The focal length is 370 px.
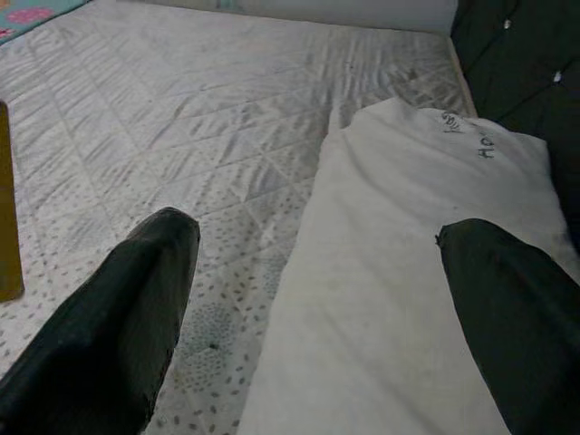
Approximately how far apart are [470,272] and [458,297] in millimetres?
11

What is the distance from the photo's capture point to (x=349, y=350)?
29.1 cm

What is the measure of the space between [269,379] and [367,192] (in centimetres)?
22.0

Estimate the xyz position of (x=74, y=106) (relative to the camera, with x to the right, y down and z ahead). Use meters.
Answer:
(-0.469, -0.236, 0.803)

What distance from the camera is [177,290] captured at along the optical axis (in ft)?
0.274

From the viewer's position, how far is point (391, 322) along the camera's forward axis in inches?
11.67

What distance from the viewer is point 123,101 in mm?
826

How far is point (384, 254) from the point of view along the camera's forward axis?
1.132ft

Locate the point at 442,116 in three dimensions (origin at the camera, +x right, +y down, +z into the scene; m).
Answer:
(0.227, -0.146, 0.548)

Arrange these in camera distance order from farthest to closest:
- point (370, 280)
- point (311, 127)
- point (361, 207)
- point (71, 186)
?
point (311, 127)
point (71, 186)
point (361, 207)
point (370, 280)

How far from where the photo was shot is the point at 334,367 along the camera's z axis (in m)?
0.287

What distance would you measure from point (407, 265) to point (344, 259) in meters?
0.058

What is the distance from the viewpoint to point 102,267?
0.228ft

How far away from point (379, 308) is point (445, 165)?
21.7 centimetres

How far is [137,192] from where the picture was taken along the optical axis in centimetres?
62.1

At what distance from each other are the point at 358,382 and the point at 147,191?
0.483m

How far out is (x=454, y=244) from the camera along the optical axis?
0.096 meters

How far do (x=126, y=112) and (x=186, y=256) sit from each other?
80.8 cm

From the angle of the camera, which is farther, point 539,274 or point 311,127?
point 311,127

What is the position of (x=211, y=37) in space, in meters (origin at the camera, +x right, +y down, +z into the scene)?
(-0.236, -0.532, 1.108)

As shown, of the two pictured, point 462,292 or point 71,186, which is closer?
point 462,292

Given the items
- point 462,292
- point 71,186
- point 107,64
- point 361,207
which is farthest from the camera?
point 107,64
